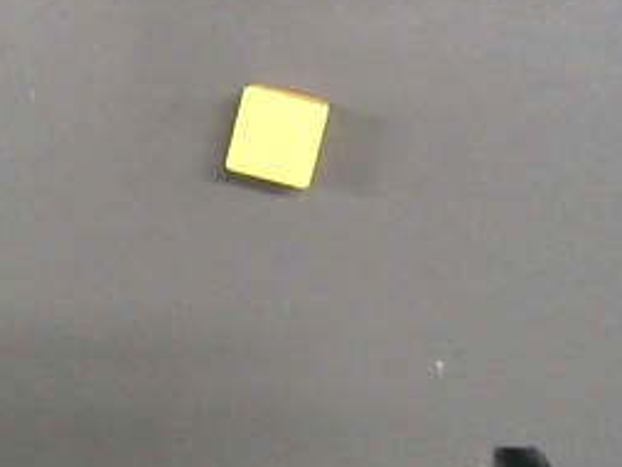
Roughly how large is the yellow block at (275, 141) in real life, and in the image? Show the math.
Real size ≈ 5.5 cm
Edges: (266, 181), (288, 93)
Apparent size = √((288 - 266)² + (181 - 93)²) = 91 px
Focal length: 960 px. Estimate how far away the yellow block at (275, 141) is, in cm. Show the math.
Distance = focal length · real size / apparent size = 960 · 5.5 / 91 = 58.0 cm
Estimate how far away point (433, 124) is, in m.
0.59
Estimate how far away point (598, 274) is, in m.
0.59
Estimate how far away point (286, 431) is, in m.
0.61
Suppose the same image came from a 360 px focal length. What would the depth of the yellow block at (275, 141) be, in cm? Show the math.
Distance = focal length · real size / apparent size = 360 · 5.5 / 91 = 21.8 cm
